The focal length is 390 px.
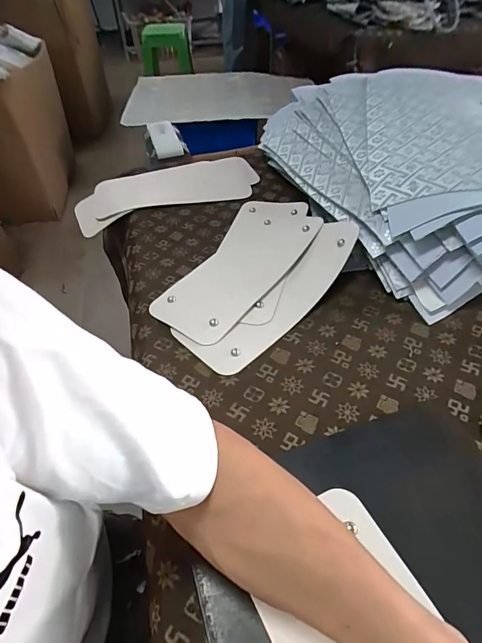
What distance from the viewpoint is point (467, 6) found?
5.776 ft

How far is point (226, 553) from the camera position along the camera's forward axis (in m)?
0.27

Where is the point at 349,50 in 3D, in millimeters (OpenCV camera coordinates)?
(495, -1232, 1779)

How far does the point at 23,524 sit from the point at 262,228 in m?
0.56

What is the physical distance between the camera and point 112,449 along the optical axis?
224mm

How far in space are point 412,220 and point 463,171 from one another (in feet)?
0.33

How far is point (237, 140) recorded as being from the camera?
153.8 cm

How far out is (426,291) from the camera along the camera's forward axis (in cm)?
52.3

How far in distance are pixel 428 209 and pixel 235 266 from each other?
269 mm

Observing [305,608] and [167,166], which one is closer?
[305,608]

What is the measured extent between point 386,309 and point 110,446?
16.71 inches

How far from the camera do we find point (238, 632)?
0.982ft

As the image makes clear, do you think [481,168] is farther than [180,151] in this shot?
No

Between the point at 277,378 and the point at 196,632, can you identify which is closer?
the point at 196,632

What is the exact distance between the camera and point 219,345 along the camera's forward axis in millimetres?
493

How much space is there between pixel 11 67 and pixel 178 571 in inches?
71.39

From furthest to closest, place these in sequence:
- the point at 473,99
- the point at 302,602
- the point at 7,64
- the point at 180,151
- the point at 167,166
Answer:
the point at 7,64 > the point at 180,151 > the point at 167,166 > the point at 473,99 > the point at 302,602

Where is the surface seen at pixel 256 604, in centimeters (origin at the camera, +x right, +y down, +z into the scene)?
(1.2, 22.1, 30.6)

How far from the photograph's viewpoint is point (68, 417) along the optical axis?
0.671 feet

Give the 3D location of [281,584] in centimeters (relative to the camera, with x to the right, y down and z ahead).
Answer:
(2.6, 17.3, 25.7)

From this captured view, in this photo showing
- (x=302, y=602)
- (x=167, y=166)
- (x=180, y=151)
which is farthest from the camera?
(x=180, y=151)

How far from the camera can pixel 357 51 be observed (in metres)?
1.75

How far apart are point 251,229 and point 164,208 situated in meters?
0.17
